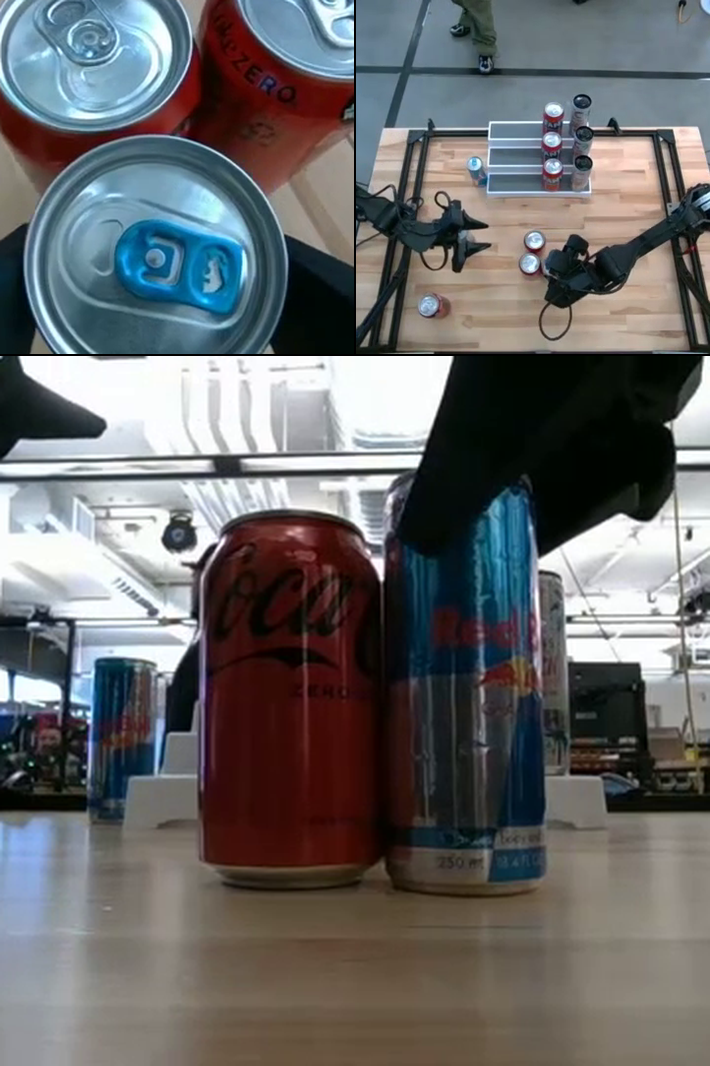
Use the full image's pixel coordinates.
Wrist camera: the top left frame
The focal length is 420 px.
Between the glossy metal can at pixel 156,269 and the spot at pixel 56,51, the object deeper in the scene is the spot at pixel 56,51.
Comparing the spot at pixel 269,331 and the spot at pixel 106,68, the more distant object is the spot at pixel 106,68.
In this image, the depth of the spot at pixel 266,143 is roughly 14.2 centimeters.
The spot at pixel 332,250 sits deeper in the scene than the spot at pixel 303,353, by 14.4 centimeters.
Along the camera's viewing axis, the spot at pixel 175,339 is 8.0 centimeters out.
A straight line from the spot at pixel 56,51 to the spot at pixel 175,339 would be 7.5 centimeters long.
